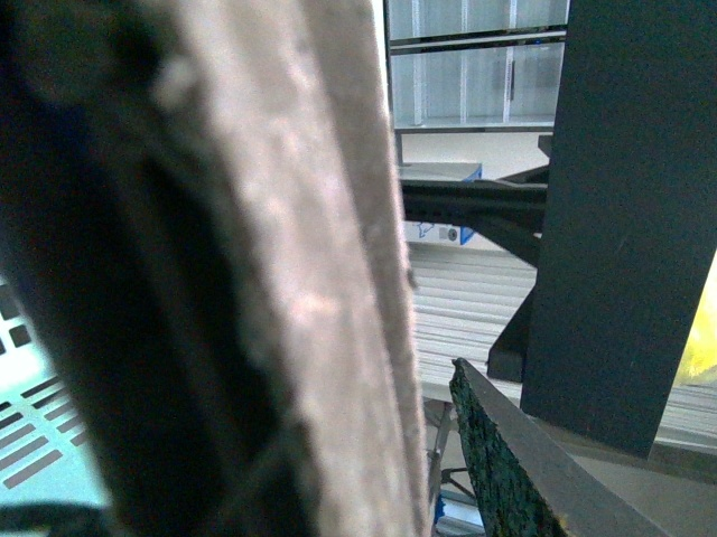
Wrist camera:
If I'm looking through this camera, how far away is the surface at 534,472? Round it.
7 cm
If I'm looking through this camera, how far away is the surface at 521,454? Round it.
7 cm
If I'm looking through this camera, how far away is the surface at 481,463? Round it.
9 cm
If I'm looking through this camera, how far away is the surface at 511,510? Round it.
7 cm
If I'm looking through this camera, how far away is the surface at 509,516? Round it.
7 cm
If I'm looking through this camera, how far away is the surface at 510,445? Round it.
7 cm
